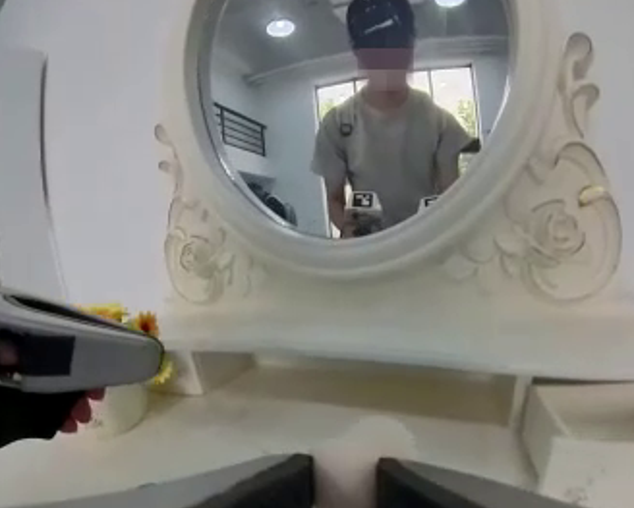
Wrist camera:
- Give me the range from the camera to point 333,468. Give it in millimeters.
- The depth is 95 mm.
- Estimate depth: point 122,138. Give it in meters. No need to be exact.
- Roughly 0.50 m.
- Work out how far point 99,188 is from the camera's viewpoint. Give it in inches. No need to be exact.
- Approximately 22 in.
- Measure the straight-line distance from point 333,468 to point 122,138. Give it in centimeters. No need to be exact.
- roughly 63 cm
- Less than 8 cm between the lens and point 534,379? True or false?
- False
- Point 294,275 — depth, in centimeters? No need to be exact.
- The camera is 41 cm from point 294,275.
